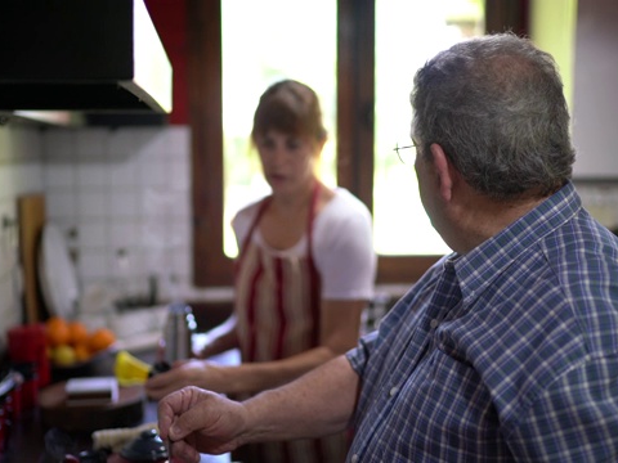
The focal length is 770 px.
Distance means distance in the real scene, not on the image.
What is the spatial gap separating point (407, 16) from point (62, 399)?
1972 millimetres

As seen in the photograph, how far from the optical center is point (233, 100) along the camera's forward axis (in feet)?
9.69

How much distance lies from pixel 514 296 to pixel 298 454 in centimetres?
97

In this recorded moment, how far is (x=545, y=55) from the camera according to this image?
1.02m

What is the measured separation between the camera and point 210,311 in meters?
2.88

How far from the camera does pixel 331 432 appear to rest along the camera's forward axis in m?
1.40

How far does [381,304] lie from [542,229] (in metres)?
1.65

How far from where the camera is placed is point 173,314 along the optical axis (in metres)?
1.88

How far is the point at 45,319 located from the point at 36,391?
2.51ft

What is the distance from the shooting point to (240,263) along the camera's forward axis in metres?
2.02

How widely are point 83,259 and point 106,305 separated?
230 millimetres

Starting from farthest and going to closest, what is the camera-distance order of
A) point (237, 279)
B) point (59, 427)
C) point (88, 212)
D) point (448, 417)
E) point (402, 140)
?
1. point (88, 212)
2. point (237, 279)
3. point (59, 427)
4. point (402, 140)
5. point (448, 417)

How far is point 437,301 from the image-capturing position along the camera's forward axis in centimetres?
114

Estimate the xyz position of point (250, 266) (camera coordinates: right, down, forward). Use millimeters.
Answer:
(-151, 91, 1972)

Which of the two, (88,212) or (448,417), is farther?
(88,212)

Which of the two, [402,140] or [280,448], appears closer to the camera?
[402,140]

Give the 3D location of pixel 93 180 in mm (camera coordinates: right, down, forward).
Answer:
(-816, -192, 2877)

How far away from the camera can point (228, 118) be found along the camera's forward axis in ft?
9.71

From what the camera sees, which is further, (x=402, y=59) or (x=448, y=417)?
(x=402, y=59)

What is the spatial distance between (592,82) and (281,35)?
3.83 feet

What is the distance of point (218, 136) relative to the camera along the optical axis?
2923 mm

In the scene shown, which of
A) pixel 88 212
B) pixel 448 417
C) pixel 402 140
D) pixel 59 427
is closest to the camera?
pixel 448 417

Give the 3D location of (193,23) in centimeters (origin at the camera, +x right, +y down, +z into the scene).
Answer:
(-43, -78, 288)
